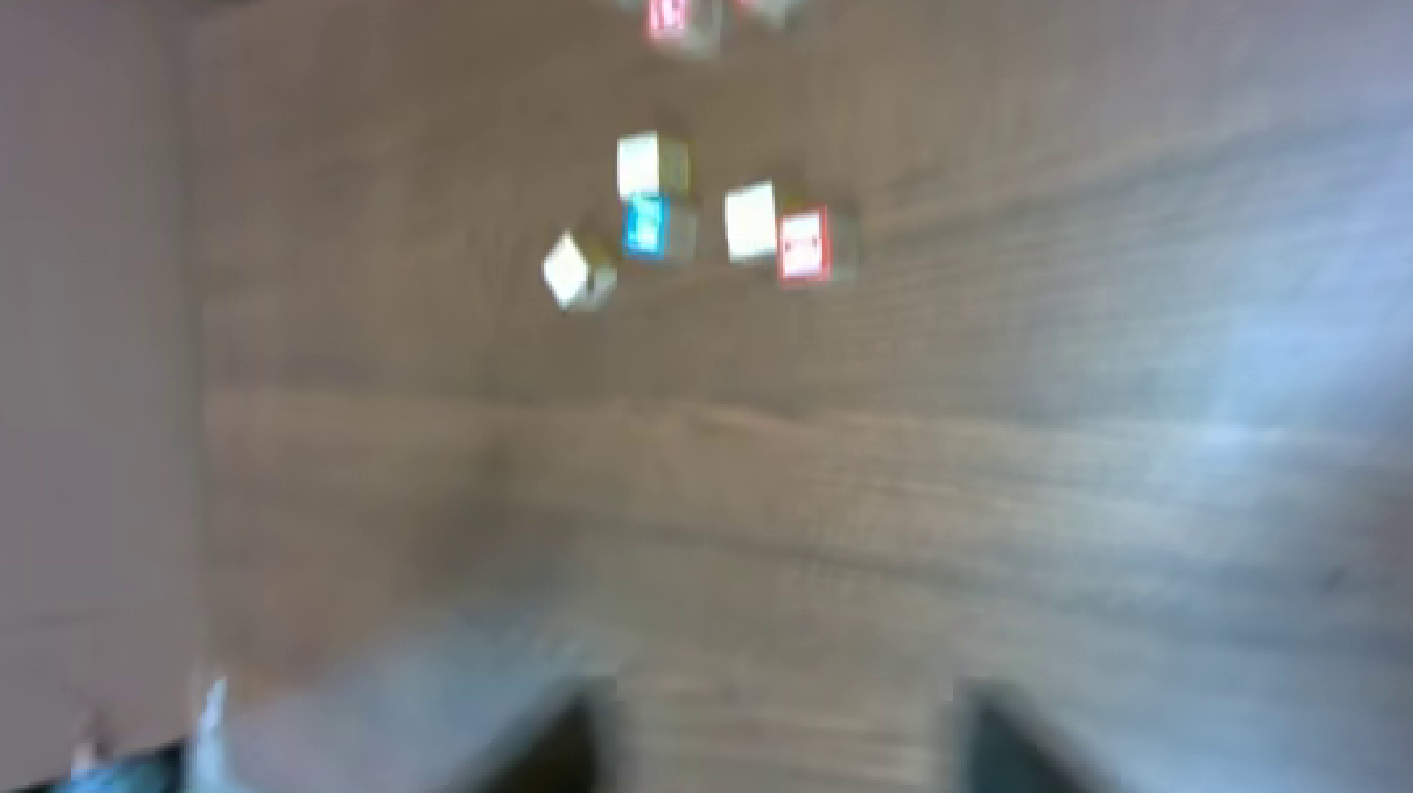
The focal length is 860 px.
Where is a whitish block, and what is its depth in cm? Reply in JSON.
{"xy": [655, 158], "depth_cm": 46.9}
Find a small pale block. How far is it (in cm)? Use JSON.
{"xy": [579, 271], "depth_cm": 50.9}
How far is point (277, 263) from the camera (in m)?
0.788
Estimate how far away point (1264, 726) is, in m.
0.336
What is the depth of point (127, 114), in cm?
84.4
